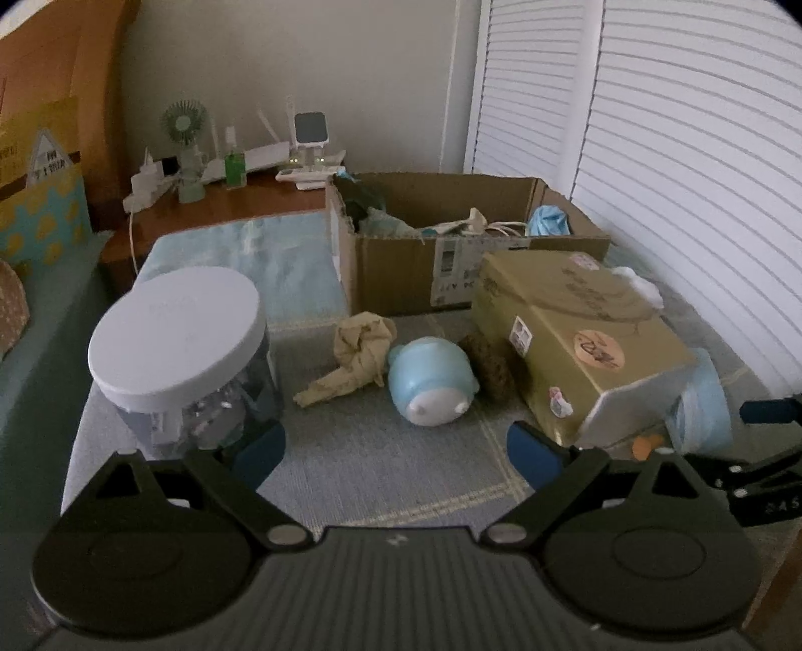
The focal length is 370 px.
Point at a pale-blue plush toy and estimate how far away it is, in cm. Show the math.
Position in the image: (431, 381)
Edges: (414, 339), (447, 423)
Span in the image = sqrt((447 - 414)^2 + (423 - 339)^2) = 90 px
Actual span: about 4.7 cm
Depth = focal length * actual span / span in the image = 370 * 4.7 / 90 = 19.3 cm
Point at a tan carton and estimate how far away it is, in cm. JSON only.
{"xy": [577, 331], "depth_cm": 17.9}
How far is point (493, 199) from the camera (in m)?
0.369
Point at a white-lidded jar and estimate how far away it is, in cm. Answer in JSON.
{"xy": [176, 336], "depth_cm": 15.0}
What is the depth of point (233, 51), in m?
0.615
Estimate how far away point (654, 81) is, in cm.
29.8
